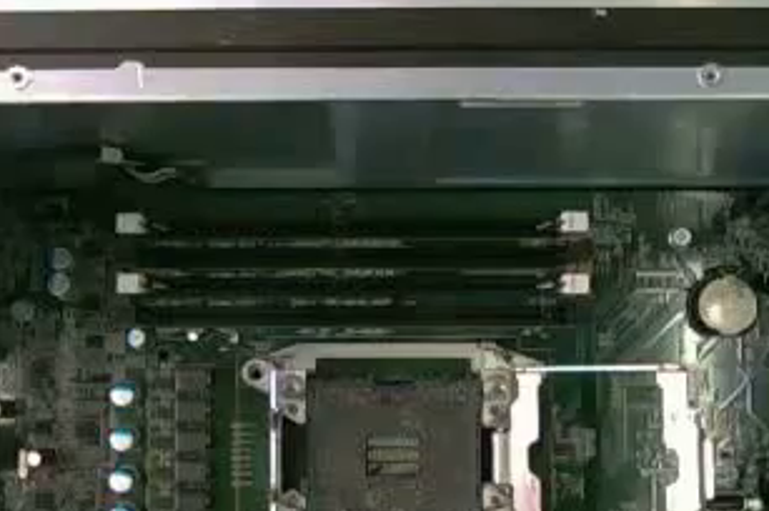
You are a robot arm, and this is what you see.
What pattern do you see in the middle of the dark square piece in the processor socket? Stripes
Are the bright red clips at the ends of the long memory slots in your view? There are clips at the ends of the memory slots, but they are white, not red.
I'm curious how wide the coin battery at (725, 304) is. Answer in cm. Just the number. 2.4
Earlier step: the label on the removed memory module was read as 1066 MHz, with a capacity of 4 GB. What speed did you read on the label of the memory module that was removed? 1066 MHz
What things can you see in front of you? I can see a circuit board with memory slots, a processor socket, a coin battery and small capacitors, next to a metal case edge.
